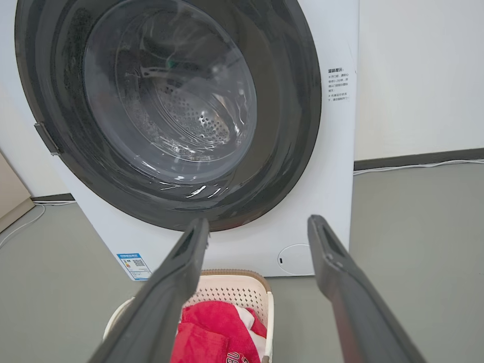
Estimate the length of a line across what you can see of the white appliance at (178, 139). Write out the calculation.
True size ≈ 54.4 cm
Endpoints: (43, 139), (353, 139)
Size in pixels = 353 - 43 = 310 px
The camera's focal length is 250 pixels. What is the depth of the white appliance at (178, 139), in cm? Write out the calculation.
Distance from the camera = focal length * true size / size in pixels = 250 * 54.4 / 310 = 43.9 cm
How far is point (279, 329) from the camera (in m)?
0.52
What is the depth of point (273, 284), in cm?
61.5
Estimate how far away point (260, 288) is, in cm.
48.1
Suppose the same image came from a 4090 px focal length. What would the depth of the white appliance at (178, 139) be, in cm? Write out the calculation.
Distance from the camera = focal length * true size / size in pixels = 4090 * 54.4 / 310 = 717.7 cm
